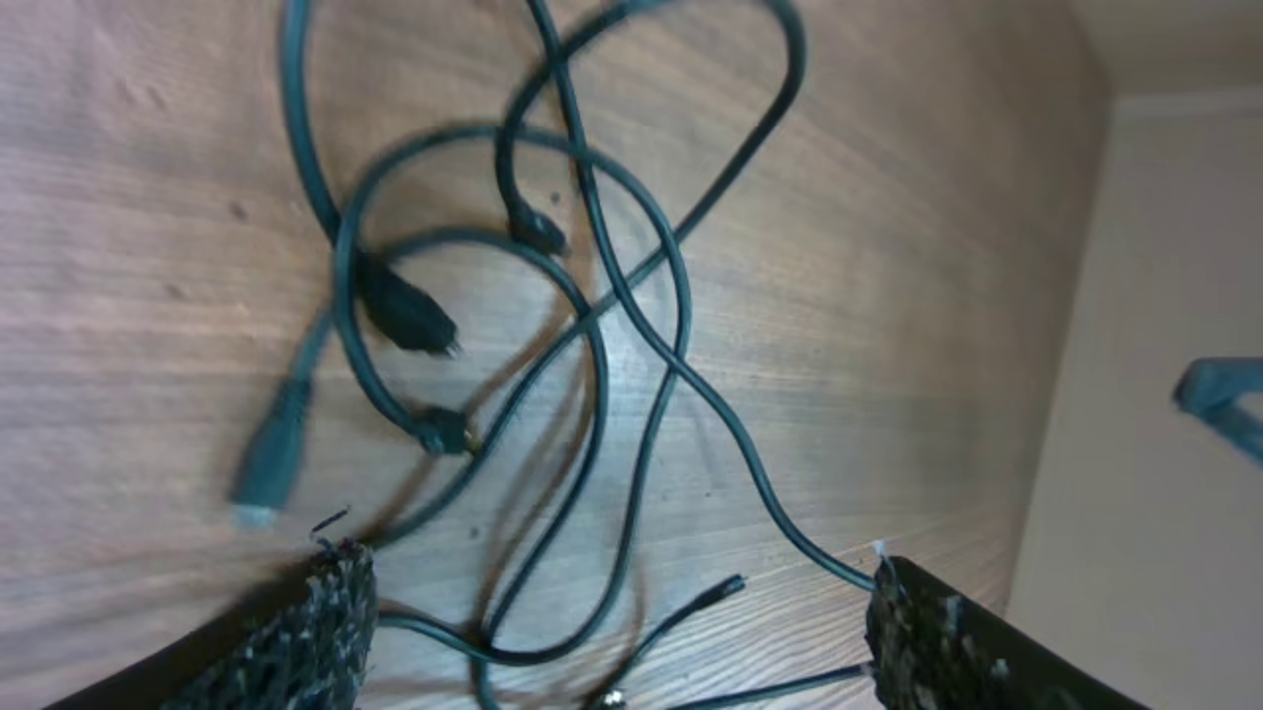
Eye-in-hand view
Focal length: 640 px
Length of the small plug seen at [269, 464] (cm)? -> Roughly 4.7 centimeters.
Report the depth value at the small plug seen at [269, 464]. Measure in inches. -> Maybe 7.5 inches.
